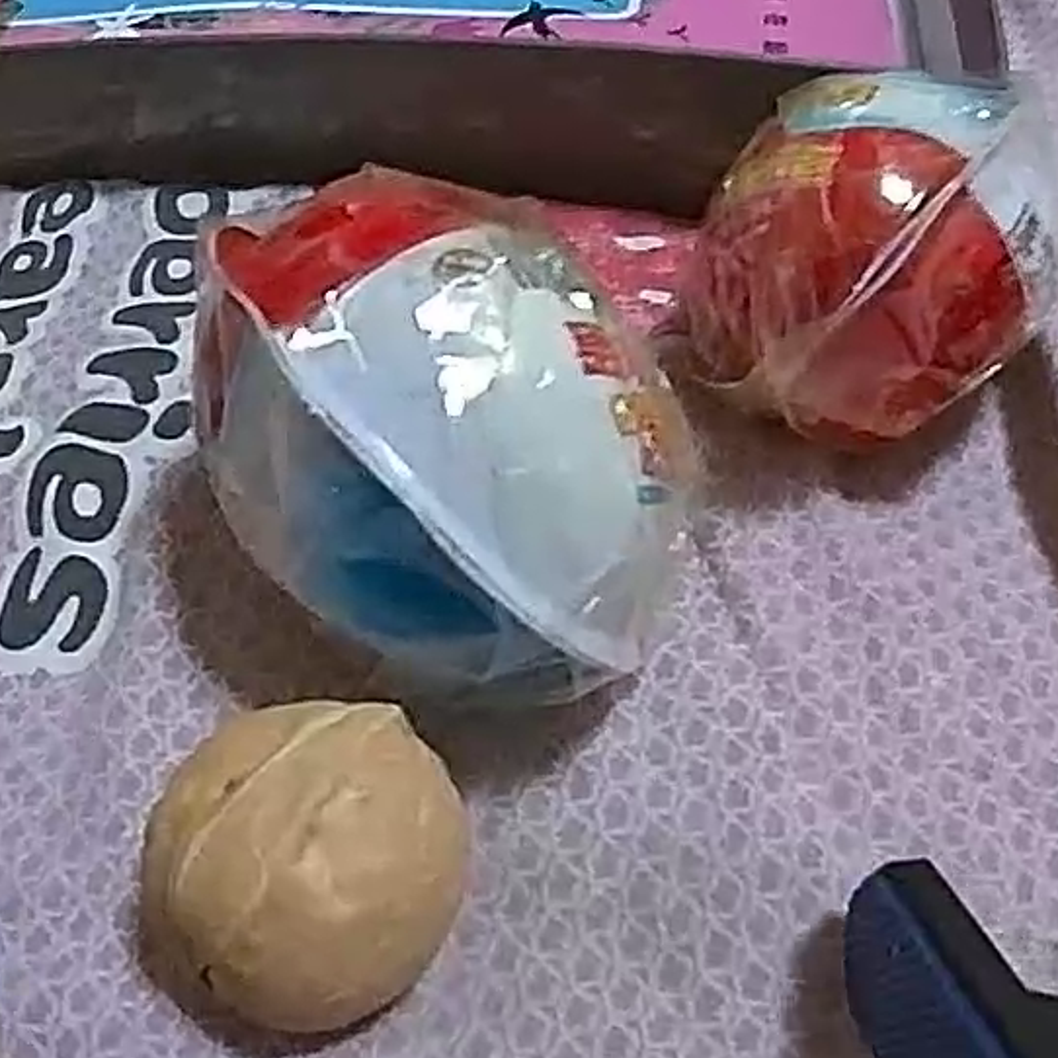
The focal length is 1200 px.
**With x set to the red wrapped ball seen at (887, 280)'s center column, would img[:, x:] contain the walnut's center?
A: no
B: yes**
A

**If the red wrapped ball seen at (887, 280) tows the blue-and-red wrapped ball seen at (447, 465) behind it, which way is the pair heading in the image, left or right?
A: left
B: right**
B

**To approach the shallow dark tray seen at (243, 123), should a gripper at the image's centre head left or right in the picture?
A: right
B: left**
B

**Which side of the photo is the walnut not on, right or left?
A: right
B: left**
A

